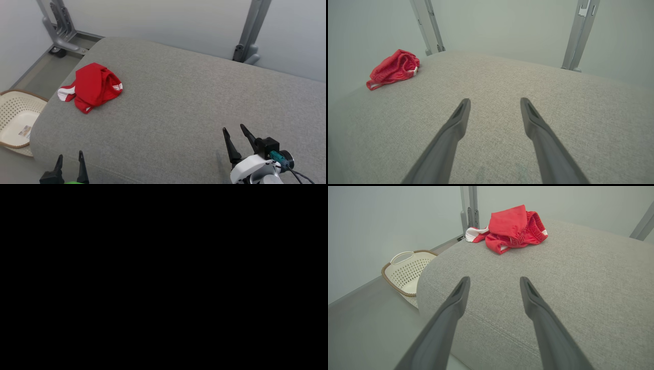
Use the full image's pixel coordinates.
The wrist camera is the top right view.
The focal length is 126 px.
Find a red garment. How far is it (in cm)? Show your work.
Pixel: (394, 68)
Endpoints: (383, 60), (398, 81)
Apparent size = √((398 - 383)² + (81 - 60)²) = 26 px
True size ≈ 7.4 cm
Distance = focal length × true size / apparent size = 126 × 7.4 / 26 = 35.9 cm
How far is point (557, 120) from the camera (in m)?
0.204
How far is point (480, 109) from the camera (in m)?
0.241
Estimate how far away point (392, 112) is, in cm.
26.9
